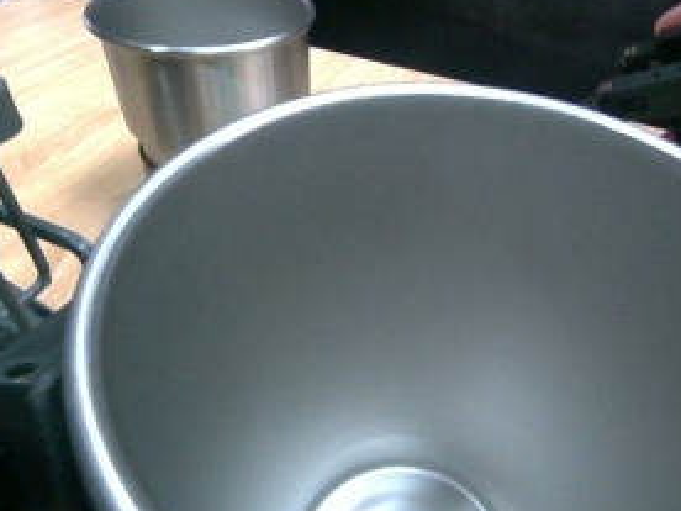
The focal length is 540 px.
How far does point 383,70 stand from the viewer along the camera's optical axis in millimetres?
353

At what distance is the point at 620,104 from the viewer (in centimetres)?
22.7

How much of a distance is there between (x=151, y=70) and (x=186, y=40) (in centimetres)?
6.1

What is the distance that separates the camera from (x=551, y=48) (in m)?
1.017

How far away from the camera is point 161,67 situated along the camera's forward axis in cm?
17.7

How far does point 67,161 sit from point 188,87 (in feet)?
0.417

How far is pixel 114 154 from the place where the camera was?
0.281 m

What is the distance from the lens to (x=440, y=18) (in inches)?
43.52

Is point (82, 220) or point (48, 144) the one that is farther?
point (48, 144)

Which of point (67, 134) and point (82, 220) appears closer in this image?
point (82, 220)

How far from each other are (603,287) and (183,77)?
0.480 ft

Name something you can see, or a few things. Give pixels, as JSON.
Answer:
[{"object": "steel cup", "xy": [479, 327]}]

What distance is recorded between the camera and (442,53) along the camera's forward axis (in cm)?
114.9

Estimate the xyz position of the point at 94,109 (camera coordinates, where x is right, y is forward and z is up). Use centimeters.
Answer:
(-13.7, 31.4, 8.2)

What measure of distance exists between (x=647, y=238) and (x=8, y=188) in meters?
0.133

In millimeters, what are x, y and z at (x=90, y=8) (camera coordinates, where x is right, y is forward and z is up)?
(-86, 194, 86)

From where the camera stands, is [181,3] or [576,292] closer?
[576,292]

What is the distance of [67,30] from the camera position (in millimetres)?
393
